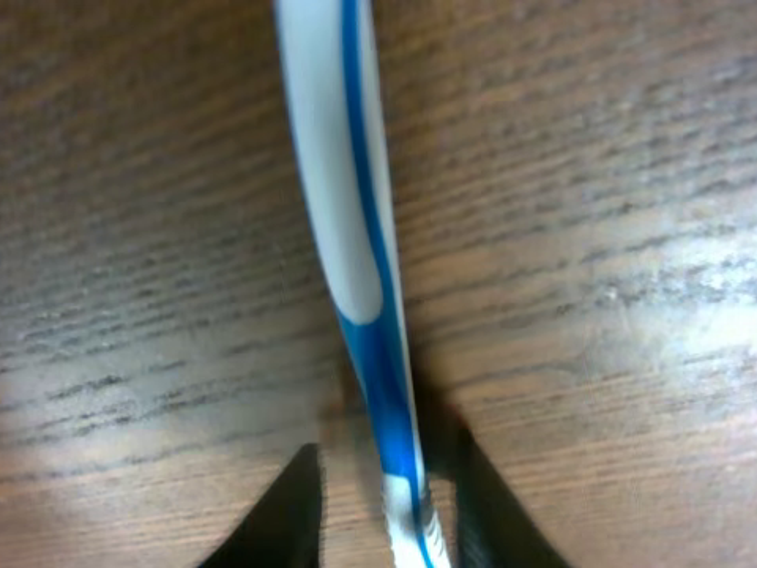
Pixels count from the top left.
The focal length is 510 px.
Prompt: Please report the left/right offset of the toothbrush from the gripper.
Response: 0.5 centimeters left

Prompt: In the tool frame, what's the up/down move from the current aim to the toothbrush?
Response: 7.3 centimeters up

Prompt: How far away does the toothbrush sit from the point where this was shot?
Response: 5.7 centimeters

